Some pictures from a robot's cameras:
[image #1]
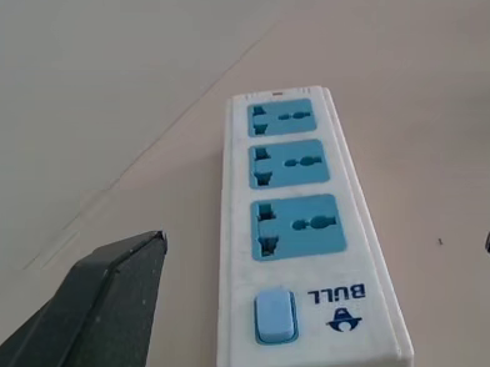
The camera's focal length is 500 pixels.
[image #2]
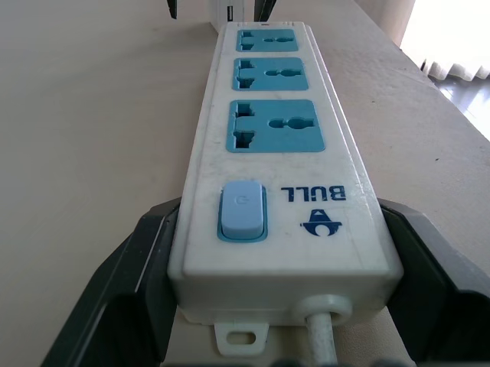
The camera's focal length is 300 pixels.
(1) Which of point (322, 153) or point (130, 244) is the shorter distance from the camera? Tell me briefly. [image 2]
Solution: In the depth comparison of point (322, 153) and point (130, 244), the closer one is point (130, 244).
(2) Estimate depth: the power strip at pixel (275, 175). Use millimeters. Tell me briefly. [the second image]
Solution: The power strip at pixel (275, 175) lies at roughly 92 millimeters from the camera.
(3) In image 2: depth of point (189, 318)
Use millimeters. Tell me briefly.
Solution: The depth of point (189, 318) is 87 millimeters.
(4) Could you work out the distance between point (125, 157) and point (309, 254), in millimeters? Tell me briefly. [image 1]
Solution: The Euclidean distance from point (125, 157) to point (309, 254) measures 175 millimeters.
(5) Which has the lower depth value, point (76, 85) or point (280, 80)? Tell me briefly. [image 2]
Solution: Of point (280, 80) and point (76, 85), the one nearer the lens is point (280, 80).
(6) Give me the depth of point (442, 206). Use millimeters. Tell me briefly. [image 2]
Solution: The estimated depth of point (442, 206) from the camera is 129 millimeters.
